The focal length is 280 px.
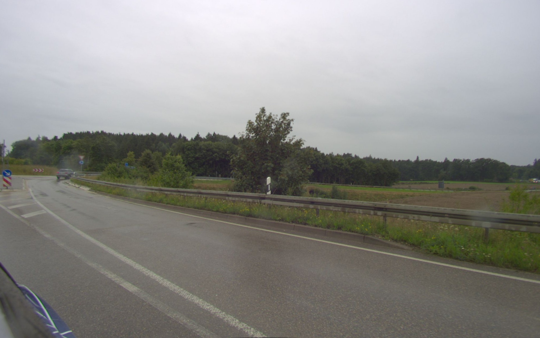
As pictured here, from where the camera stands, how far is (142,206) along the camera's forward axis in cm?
1348

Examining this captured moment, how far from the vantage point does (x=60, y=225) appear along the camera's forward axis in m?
7.86

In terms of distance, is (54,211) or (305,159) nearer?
(54,211)

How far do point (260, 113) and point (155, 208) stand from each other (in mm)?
6669

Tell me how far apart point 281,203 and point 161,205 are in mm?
7302

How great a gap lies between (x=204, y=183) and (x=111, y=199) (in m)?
56.6

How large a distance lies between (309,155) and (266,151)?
89.4 inches

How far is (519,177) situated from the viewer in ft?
24.4

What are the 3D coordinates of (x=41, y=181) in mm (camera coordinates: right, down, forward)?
(-41417, 2466, 51801)

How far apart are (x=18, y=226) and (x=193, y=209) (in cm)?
537

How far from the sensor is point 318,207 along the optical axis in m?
7.79

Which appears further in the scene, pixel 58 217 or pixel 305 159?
pixel 305 159

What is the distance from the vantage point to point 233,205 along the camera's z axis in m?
10.7

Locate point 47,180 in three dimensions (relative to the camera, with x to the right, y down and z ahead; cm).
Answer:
(-4057, 227, 5210)

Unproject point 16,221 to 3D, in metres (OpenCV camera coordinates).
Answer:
(-7.70, 1.60, 8.67)

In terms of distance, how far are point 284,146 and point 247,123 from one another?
2.35 meters

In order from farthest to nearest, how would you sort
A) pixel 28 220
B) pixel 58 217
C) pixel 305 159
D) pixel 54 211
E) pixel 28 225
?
pixel 305 159 > pixel 54 211 > pixel 58 217 > pixel 28 220 > pixel 28 225

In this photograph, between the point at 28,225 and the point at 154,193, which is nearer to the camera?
the point at 28,225

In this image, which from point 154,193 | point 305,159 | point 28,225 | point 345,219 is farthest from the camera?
point 154,193

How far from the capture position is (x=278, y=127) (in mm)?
15387

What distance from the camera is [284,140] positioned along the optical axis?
55.2 feet

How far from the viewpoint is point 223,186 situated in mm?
76453

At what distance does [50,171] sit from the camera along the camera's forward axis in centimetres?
5564
